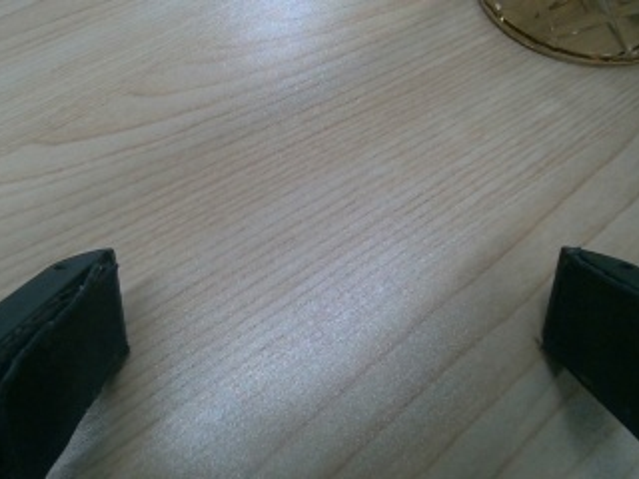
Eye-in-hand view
Between the spot at pixel (210, 284) and the spot at pixel (468, 26), the one that lies farther from the camera is the spot at pixel (468, 26).
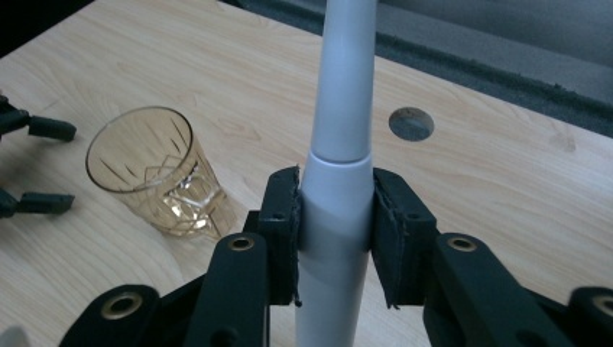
Between the spot at pixel (524, 25) and the spot at pixel (495, 266), the one that lies farther from the camera is the spot at pixel (524, 25).
